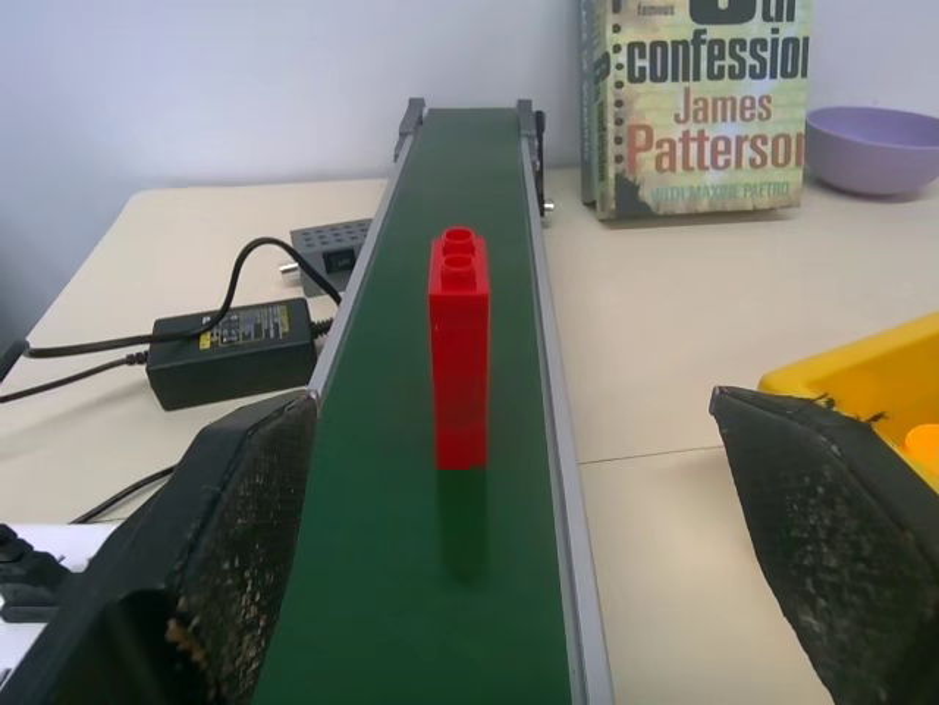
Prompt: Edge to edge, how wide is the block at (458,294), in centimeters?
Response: 1.6 cm wide.

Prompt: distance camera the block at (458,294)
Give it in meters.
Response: Estimated at 0.152 m.

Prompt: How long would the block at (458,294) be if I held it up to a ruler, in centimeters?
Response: It comes to about 7.6 cm.

